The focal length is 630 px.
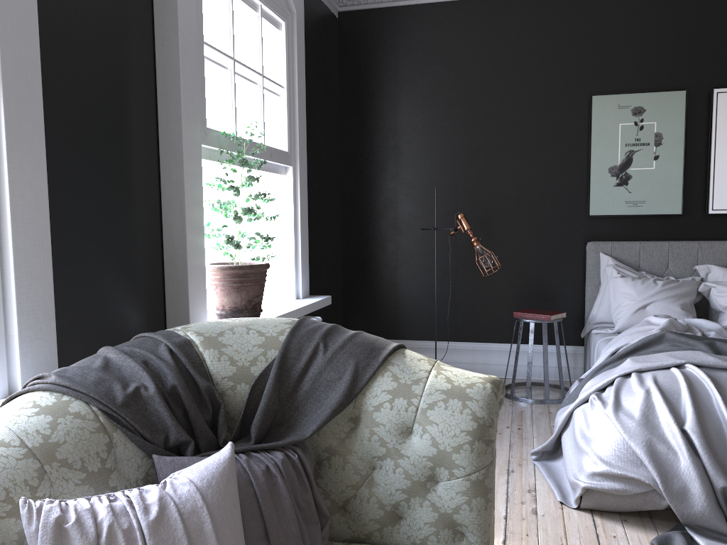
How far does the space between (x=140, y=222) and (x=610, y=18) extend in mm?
4566

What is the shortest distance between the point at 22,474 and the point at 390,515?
1109mm

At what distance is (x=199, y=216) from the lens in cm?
325

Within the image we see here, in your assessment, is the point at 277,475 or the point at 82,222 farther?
the point at 82,222

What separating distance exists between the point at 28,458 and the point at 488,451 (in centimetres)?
131

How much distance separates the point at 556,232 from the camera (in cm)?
579

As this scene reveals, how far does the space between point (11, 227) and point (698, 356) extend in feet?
11.1

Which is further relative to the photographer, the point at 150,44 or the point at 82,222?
the point at 150,44

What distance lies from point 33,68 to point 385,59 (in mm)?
4339

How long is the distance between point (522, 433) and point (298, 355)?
2.77m

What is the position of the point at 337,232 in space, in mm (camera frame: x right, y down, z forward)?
(-254, -517, 6172)

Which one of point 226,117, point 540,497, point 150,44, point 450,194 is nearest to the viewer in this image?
point 150,44

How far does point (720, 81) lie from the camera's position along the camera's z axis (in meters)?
5.35

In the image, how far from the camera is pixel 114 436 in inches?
67.2

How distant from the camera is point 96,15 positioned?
2.66 m

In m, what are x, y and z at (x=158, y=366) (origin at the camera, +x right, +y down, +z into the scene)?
(-0.62, 0.25, 1.92)

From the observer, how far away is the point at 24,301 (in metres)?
2.11

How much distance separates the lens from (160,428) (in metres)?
1.81

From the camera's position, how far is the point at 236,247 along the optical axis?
3443 millimetres

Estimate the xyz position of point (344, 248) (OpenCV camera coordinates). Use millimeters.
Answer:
(-188, -364, 6296)

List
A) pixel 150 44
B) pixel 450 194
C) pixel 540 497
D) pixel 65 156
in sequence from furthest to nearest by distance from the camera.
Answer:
pixel 450 194 > pixel 540 497 > pixel 150 44 > pixel 65 156

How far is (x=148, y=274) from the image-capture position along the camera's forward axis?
3058mm

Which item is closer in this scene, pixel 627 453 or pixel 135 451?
pixel 135 451
